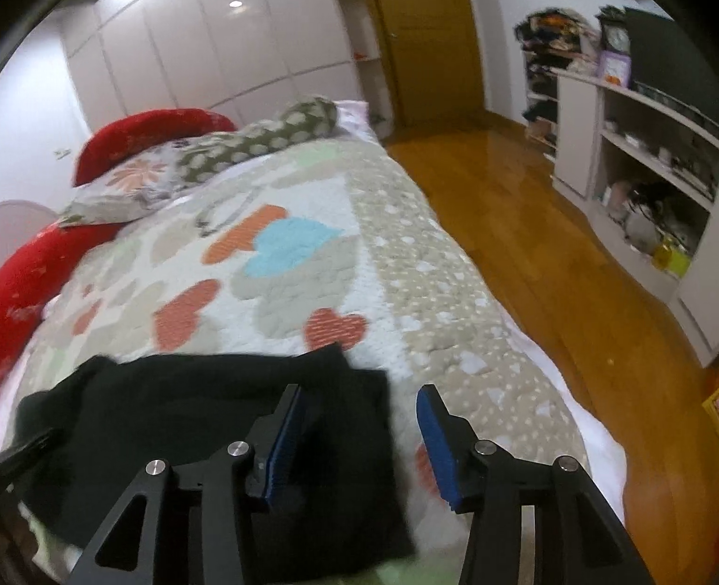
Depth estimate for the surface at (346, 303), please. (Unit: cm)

21.3 centimeters.

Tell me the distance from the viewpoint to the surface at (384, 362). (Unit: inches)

It's 6.9 inches away.

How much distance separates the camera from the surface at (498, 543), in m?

I'd estimate 0.037 meters.

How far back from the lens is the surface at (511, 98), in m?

The surface at (511, 98) sits about 1.962 meters away.

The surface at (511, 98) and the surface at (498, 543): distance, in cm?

Approximately 301.5 centimeters.

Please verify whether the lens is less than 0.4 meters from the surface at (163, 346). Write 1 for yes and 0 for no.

1

